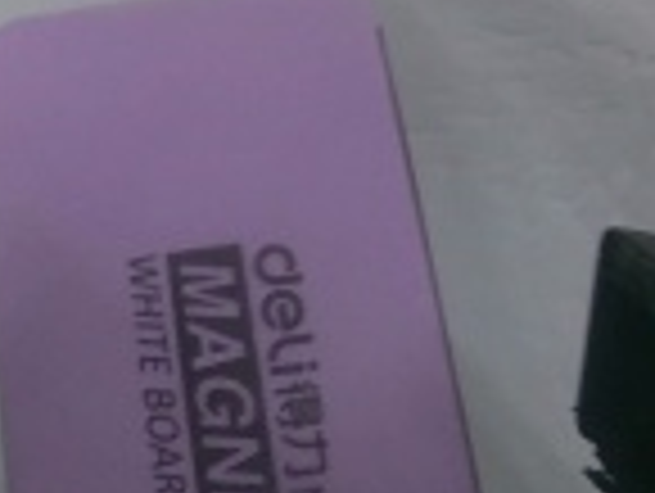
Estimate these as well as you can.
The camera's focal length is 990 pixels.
distance camera the surface at (106, 187)
4.4 inches.
Tell me the distance between the surface at (38, 106) and the surface at (503, 291).
2.7 inches.
Estimate how far from the lens the surface at (503, 291) is.
5.6 inches.
quick check: the surface at (15, 422) or the surface at (476, 210) closer to cam?
The surface at (15, 422).
Please tell me the depth of the surface at (178, 241) as seen from the camera.
4.4 inches.
